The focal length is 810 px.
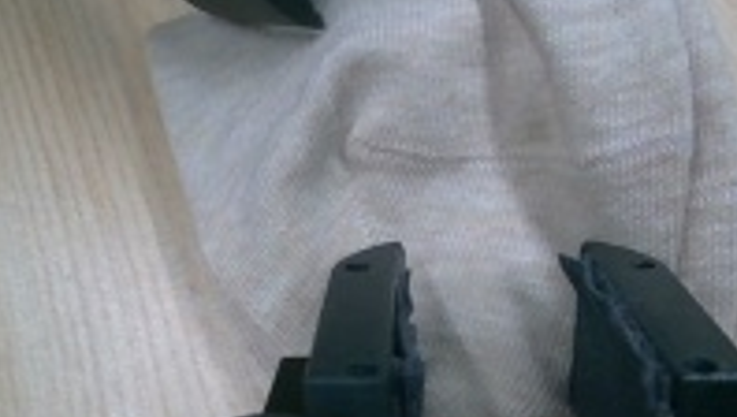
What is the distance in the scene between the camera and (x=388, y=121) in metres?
0.102

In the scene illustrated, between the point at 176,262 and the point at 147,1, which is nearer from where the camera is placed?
the point at 176,262

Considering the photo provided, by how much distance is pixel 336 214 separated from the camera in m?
0.103

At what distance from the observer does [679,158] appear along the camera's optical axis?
89mm

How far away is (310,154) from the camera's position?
0.335ft

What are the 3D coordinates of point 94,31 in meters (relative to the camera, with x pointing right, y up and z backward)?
(-0.052, 0.033, -0.160)

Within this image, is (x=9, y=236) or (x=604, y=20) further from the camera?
(x=9, y=236)

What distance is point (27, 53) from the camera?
0.523 ft

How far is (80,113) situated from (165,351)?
5.0 centimetres

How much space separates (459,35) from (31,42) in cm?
9.6

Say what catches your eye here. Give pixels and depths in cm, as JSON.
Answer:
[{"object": "cloth", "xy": [511, 91], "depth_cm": 9.9}]

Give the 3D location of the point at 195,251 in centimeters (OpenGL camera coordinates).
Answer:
(-2.8, -0.7, -13.5)

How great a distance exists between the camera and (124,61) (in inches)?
6.12

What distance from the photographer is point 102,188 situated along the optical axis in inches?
5.64

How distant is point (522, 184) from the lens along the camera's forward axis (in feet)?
0.323

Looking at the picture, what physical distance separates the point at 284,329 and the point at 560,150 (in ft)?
0.136

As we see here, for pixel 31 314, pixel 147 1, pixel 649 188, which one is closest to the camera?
pixel 649 188
